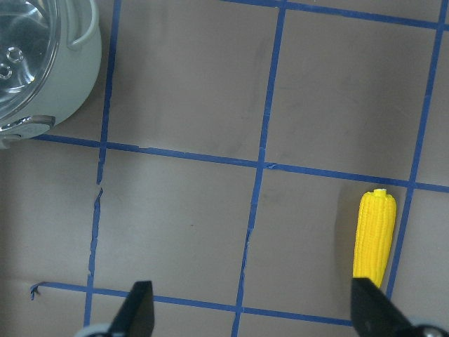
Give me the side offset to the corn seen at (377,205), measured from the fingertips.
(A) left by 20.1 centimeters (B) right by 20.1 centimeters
(B)
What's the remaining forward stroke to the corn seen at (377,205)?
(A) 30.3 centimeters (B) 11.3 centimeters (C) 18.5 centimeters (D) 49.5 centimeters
(A)
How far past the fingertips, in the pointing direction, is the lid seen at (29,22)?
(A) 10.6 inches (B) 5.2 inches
(A)
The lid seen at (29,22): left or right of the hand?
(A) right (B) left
(B)
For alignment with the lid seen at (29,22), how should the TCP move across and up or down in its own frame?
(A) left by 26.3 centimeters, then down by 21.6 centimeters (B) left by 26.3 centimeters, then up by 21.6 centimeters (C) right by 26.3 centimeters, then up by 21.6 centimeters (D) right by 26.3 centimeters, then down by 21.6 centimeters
(B)
